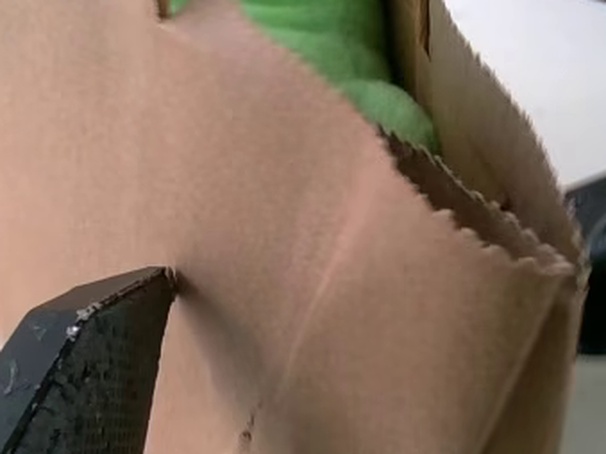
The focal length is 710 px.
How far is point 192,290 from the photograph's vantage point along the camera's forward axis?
0.328 ft

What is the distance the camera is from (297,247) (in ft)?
0.273

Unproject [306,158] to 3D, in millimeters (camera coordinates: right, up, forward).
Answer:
(0, 8, 79)

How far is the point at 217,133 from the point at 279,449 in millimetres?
42

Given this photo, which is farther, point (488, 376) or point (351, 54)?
point (351, 54)

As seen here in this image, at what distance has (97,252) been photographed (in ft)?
0.378

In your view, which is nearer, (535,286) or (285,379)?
(535,286)

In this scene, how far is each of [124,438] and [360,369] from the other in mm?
28

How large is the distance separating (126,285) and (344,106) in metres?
0.033

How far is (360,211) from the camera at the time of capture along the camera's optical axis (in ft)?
0.246

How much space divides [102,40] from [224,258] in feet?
0.113

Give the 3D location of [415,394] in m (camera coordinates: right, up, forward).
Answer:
(0.012, -0.018, 0.075)

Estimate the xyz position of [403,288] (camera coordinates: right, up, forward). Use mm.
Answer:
(10, -6, 72)

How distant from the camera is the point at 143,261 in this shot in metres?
0.106

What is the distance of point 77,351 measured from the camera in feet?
0.236

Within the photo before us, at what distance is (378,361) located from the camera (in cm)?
7.7

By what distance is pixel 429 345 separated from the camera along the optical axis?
0.235ft

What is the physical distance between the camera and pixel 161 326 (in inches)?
3.74

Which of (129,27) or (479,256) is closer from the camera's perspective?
(479,256)

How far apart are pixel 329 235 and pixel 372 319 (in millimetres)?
10
